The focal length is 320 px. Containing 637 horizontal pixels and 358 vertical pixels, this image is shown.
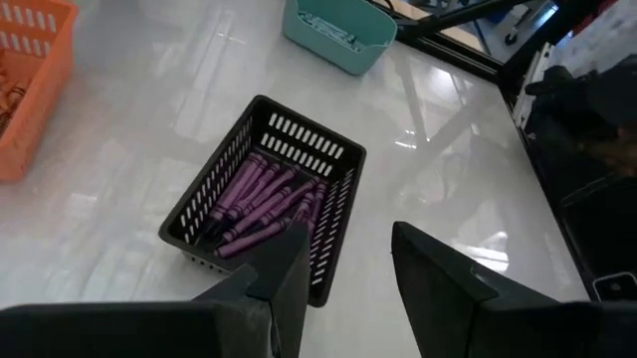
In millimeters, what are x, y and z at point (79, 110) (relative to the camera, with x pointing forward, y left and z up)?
(277, 211, 62)

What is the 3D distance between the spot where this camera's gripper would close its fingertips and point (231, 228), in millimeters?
175

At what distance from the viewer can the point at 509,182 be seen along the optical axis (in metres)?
0.483

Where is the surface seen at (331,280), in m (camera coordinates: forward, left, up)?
(0.223, -0.007, -0.069)

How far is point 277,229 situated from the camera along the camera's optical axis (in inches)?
10.93

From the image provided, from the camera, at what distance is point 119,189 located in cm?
25.5

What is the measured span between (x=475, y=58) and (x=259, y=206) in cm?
60.2

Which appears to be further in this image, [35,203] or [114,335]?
[35,203]

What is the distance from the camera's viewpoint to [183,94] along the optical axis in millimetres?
332

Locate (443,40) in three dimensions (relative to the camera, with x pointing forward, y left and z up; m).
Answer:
(0.644, -0.245, 0.284)

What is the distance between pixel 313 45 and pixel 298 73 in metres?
0.055

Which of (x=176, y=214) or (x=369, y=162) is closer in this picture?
(x=176, y=214)

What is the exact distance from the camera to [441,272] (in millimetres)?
71

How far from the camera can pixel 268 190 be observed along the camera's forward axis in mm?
294

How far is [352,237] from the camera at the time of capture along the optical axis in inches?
12.56

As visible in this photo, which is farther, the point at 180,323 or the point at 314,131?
the point at 314,131

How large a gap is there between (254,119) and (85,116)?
5.70 inches

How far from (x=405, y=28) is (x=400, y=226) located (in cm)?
58.0

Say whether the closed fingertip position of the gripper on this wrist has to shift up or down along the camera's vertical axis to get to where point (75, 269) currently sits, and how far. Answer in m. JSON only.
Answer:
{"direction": "down", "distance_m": 0.040}

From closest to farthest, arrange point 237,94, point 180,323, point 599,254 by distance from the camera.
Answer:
point 180,323
point 237,94
point 599,254

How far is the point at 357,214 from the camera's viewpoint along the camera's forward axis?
33.7 centimetres

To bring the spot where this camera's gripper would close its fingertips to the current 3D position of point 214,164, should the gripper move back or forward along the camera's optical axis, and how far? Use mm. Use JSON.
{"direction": "forward", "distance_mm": 130}

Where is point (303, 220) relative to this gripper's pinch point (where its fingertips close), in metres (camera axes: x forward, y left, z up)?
(0.179, 0.027, -0.016)

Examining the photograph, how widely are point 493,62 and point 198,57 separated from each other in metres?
0.590

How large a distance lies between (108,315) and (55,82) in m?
0.299

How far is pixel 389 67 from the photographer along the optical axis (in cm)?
53.7

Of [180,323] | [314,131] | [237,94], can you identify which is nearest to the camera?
[180,323]
